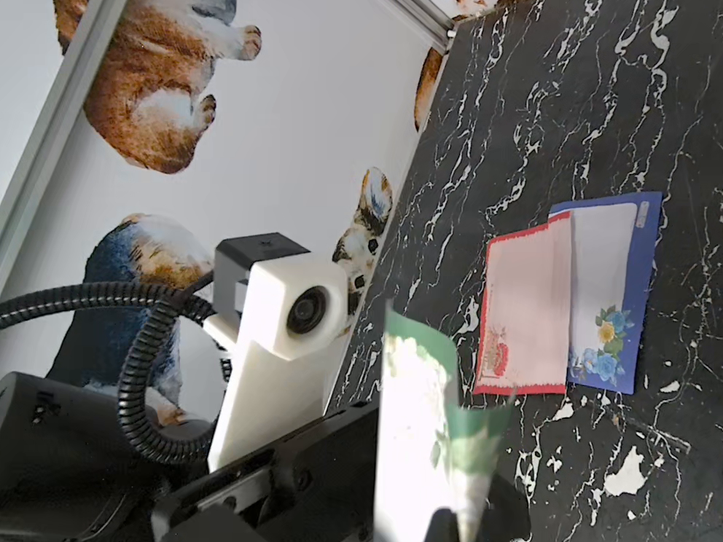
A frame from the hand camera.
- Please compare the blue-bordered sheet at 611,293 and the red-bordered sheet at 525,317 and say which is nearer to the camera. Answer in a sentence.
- It's the blue-bordered sheet.
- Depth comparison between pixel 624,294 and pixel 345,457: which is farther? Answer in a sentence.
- It's pixel 624,294.
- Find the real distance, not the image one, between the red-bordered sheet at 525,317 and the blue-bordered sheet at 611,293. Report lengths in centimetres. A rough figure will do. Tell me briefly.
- Best guess: 10cm.
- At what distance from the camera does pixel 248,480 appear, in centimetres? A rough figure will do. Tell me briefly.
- Depth: 20cm.
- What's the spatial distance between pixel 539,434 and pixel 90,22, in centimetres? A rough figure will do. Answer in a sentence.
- I get 64cm.
